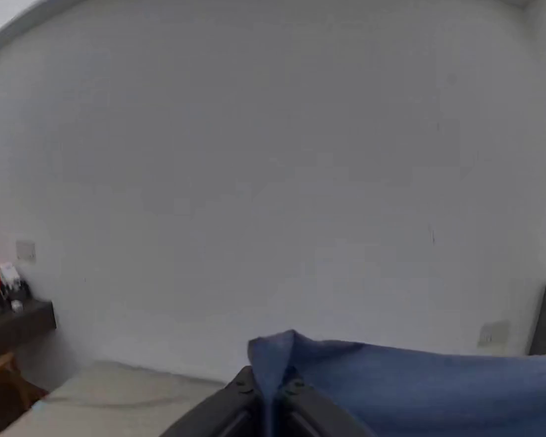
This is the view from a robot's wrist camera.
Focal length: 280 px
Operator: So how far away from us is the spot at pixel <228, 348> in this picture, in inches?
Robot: 38.4 in
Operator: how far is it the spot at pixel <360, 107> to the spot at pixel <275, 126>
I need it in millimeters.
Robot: 304 mm
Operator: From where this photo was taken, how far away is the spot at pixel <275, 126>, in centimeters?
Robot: 93.9 cm
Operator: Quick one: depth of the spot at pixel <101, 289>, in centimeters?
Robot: 101.9 cm
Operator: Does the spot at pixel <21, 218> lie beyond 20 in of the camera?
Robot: yes
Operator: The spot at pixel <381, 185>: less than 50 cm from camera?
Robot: no
